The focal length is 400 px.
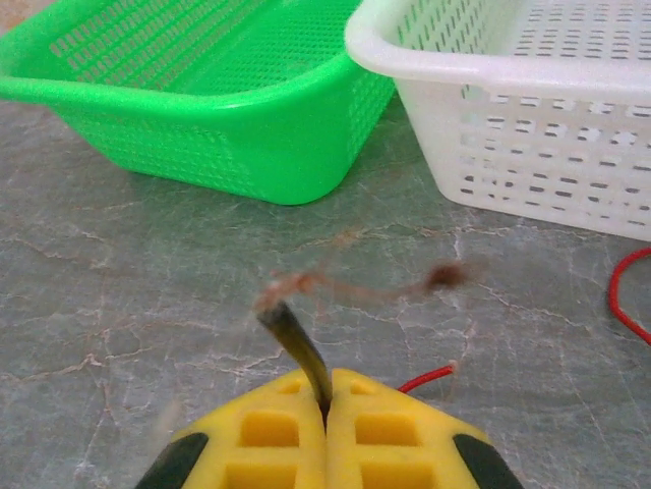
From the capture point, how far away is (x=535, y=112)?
135 mm

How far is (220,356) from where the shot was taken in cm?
19.6

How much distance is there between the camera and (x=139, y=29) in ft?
1.074

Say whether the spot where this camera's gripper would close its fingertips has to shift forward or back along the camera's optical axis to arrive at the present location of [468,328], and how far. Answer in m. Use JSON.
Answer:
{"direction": "forward", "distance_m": 0.088}

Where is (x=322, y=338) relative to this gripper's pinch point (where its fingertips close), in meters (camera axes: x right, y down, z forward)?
(-0.004, 0.012, 0.098)

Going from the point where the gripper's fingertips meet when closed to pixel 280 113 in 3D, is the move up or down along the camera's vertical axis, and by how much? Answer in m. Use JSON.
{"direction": "up", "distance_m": 0.086}

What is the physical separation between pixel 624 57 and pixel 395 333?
26.0 centimetres

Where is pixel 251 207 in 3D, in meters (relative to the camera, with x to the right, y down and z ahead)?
(-0.051, -0.022, 0.258)

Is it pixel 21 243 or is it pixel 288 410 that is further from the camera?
pixel 21 243

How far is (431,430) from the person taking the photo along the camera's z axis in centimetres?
6.5

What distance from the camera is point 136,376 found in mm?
197

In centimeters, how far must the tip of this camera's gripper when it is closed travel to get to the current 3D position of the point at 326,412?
2.2

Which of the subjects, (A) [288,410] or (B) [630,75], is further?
(B) [630,75]

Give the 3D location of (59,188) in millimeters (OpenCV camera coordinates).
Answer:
(-215, -42, 314)

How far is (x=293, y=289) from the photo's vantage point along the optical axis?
8.13 inches

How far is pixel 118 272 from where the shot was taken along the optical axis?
244 millimetres

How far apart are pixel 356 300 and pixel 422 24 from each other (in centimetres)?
14.0

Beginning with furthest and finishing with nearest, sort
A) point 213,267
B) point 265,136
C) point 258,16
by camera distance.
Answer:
1. point 258,16
2. point 213,267
3. point 265,136

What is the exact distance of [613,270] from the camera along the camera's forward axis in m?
0.185

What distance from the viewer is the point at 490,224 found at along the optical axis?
0.704ft

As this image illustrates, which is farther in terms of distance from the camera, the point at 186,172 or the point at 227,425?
the point at 186,172

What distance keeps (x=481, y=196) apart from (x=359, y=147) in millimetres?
86

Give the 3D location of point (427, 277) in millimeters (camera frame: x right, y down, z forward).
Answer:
(50, 18, 202)

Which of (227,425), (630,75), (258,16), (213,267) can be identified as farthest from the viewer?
(258,16)

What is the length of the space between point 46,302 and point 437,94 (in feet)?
0.819

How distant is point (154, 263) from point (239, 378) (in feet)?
0.330

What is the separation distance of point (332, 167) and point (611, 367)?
0.161 meters
